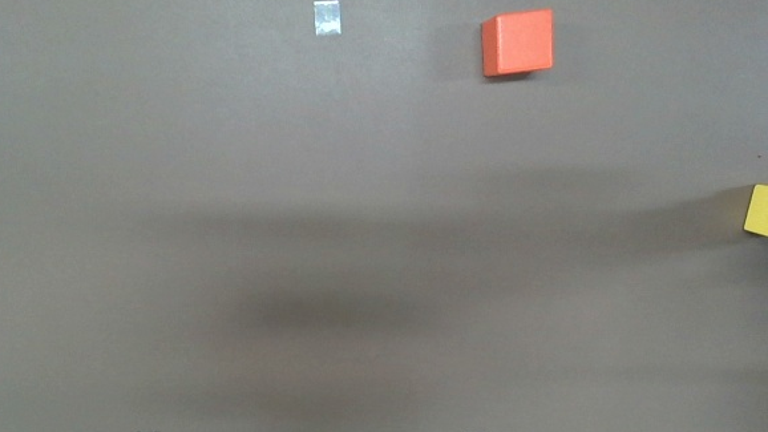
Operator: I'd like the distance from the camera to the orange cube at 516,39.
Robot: 44.9 centimeters
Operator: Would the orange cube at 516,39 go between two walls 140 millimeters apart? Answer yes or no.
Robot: yes
